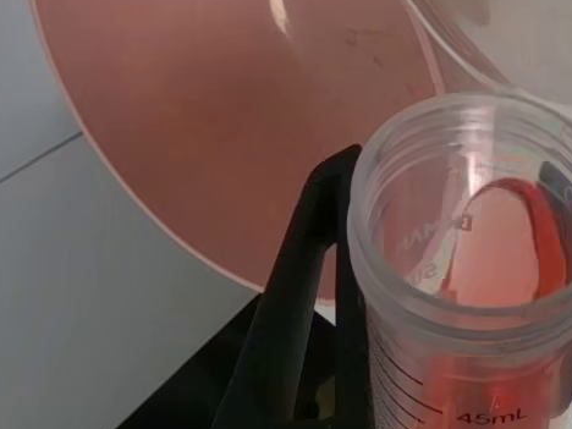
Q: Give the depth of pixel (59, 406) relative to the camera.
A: Roughly 62.2 cm.
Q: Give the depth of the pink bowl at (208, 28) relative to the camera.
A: Roughly 28.5 cm.
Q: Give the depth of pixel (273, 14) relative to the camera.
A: Roughly 28.1 cm.
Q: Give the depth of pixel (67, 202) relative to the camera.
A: Roughly 47.6 cm.
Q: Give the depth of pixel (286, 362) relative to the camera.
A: Roughly 8.7 cm.
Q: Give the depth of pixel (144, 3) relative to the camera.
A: Roughly 27.5 cm.
